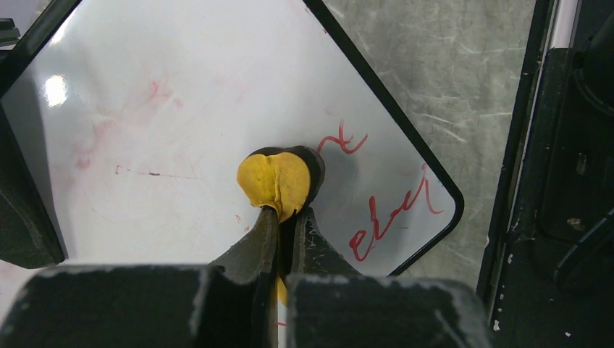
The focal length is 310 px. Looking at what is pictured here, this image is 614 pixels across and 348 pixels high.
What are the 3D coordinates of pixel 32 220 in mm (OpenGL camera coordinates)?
(-113, -18, -127)

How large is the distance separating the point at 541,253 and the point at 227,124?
7.16 inches

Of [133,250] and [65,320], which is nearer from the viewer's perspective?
[65,320]

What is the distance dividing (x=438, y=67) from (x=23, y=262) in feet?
0.867

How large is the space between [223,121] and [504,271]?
0.176 metres

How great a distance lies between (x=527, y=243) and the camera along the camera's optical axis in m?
0.177

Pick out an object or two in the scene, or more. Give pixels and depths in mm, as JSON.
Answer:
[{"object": "yellow eraser", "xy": [275, 182], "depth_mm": 124}]

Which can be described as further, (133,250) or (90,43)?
(133,250)

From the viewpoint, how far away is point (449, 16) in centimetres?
23.1

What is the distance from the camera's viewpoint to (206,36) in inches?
4.56

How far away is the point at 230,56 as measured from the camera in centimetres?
12.1

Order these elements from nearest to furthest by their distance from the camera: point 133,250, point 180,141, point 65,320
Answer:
point 65,320, point 180,141, point 133,250

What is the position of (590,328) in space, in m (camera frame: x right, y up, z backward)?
(0.145, -0.078, -0.158)

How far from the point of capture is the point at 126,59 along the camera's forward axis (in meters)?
0.114

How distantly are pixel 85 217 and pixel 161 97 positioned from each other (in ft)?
0.228

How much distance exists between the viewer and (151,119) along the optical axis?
12.7 cm

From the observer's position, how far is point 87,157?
0.422 feet

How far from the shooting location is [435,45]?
230 millimetres
